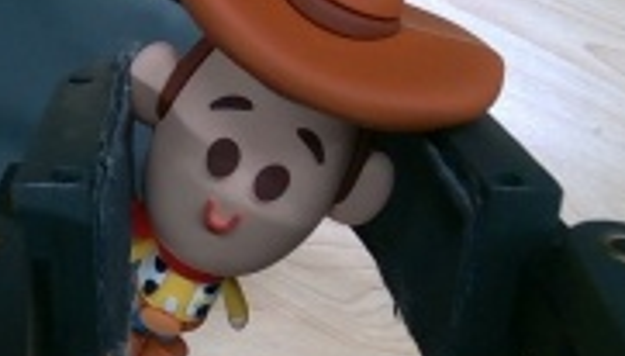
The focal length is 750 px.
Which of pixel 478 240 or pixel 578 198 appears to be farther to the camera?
pixel 578 198

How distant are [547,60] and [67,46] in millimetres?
207

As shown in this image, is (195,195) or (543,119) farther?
(543,119)

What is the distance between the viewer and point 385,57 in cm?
8.9

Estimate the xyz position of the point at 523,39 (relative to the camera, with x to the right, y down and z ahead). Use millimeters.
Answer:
(90, -61, 342)

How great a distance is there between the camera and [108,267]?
81mm

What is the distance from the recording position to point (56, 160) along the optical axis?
0.246 feet

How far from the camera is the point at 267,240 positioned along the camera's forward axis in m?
0.092

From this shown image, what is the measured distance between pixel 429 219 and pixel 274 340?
0.231 m

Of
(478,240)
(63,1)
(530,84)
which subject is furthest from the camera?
(530,84)

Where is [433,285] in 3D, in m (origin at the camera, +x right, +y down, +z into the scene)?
(0.013, 0.012, 0.088)

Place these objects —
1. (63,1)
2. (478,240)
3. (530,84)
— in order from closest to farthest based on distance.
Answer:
(478,240) < (63,1) < (530,84)

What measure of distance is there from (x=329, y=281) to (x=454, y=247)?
9.28 inches

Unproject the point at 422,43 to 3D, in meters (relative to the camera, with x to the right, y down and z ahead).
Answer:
(0.013, -0.017, 0.094)

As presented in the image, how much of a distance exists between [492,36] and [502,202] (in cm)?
27.4

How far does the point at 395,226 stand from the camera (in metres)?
0.098

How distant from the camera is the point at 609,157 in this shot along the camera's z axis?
1.141ft

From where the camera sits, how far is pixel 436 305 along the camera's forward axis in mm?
87

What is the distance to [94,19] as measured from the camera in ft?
0.968

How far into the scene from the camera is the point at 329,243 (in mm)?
317

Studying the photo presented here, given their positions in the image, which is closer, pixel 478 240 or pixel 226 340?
pixel 478 240

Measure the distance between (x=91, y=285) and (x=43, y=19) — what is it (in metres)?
0.243

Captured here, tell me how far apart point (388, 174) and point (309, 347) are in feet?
0.743
